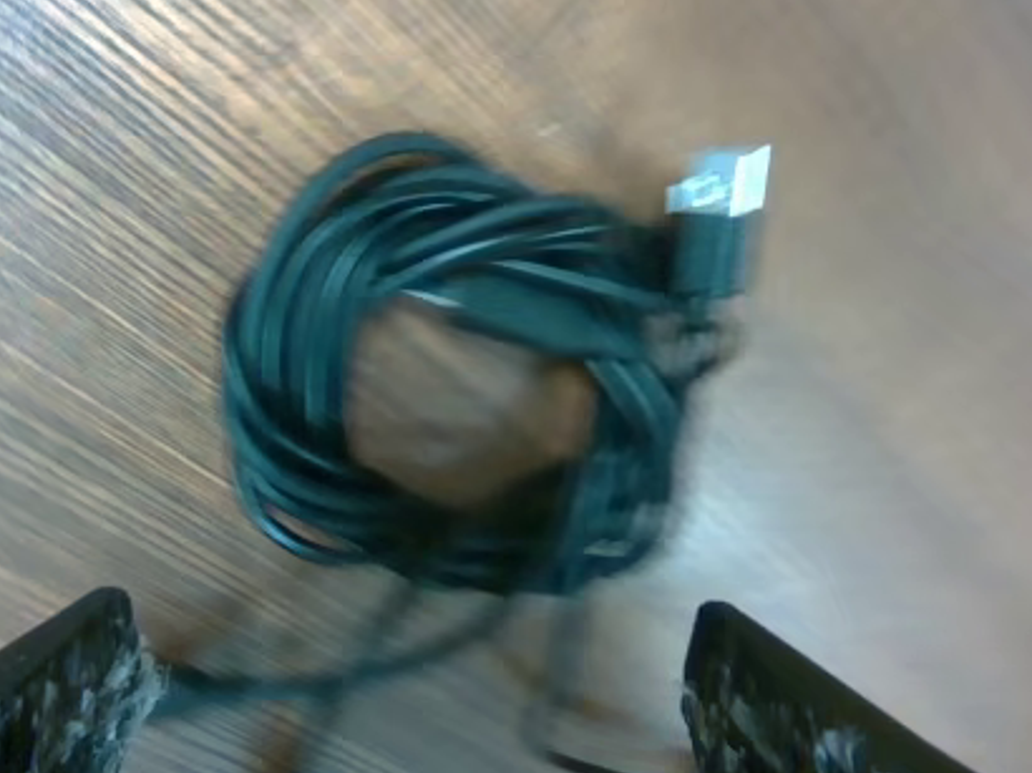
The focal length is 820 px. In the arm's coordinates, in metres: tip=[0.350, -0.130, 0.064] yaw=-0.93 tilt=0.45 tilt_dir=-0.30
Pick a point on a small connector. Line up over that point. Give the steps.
Small connector: at (716, 200)
Spot straight below the gripper: (293, 465)
Error right in the picture ≈ 0.091 m
Error up in the picture ≈ 0.050 m
Picture right, in the arm's axes = (cos(yaw), sin(yaw)) = (cos(-0.93), sin(-0.93)) = (0.598, -0.802)
Picture up, in the arm's axes = (-sin(yaw), cos(yaw)) = (0.802, 0.598)
Move = error right × picture right + error up × picture up = 0.091 × (0.598, -0.802) + 0.050 × (0.802, 0.598) = (0.095, -0.043) m
Target = tip + move = (0.350, -0.130) + (0.095, -0.043) = (0.445, -0.173) m
Length of the move = √(0.095² + (-0.043)²) = 0.104 m
Lined up before the move (within 0.02 m)? 0.104 ≥ 0.02, so no
